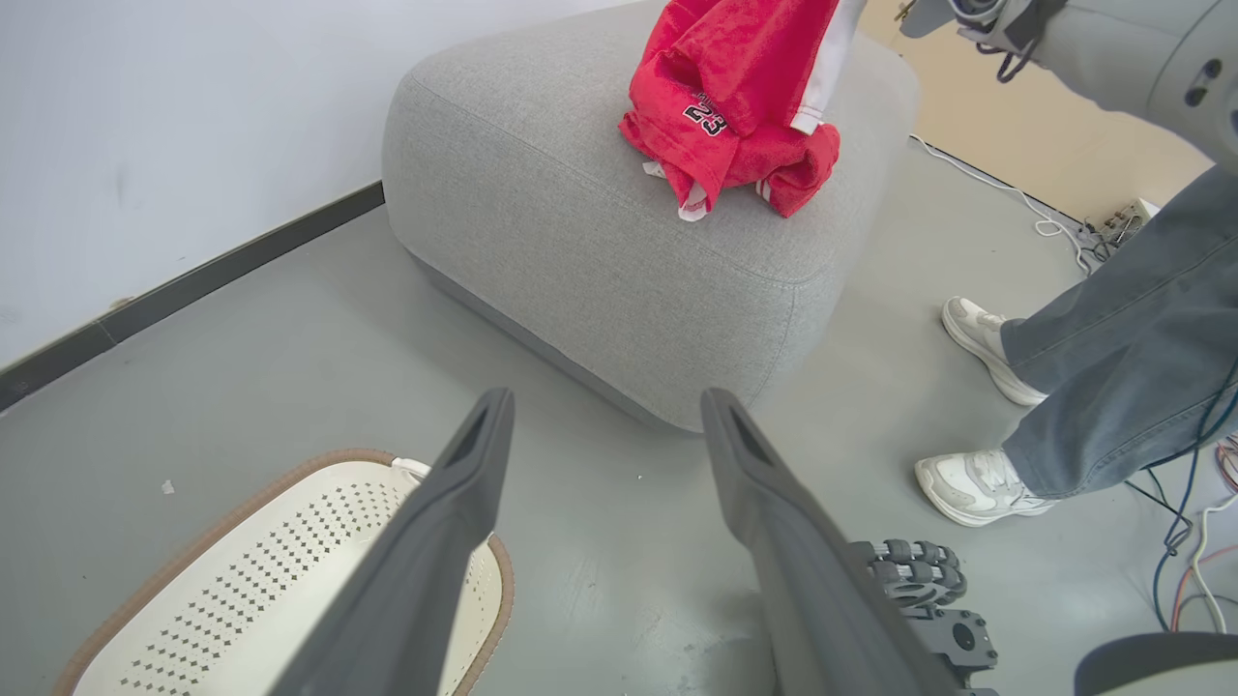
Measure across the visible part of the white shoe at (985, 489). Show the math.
Physical span ~ 10.8 cm
Edges: (978, 451), (991, 522)
Apparent span = sqrt((991 - 978)**2 + (522 - 451)**2) = 72 px
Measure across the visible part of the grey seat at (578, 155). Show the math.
Physical span ~ 52.9 cm
Edges: (402, 83), (850, 267)
Apparent span = sqrt((850 - 402)**2 + (267 - 83)**2) = 484 px
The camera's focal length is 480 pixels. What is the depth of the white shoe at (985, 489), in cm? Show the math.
Depth = focal length * physical span / apparent span = 480 * 10.8 / 72 = 72.0 cm
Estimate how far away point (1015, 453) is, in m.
0.711
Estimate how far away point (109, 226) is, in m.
0.503
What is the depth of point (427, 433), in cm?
60.4
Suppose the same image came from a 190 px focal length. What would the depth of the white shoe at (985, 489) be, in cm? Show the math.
Depth = focal length * physical span / apparent span = 190 * 10.8 / 72 = 28.5 cm
